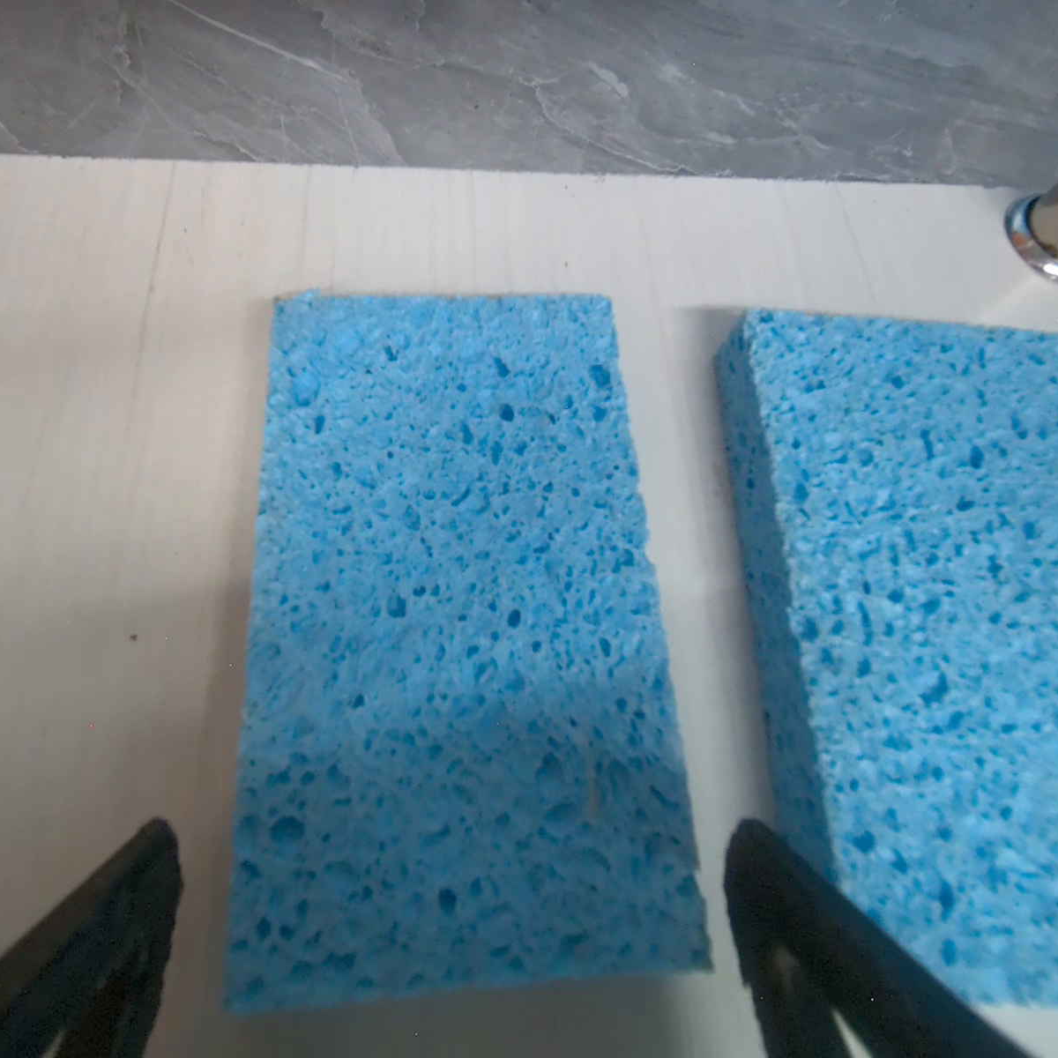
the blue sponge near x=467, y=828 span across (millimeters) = 73
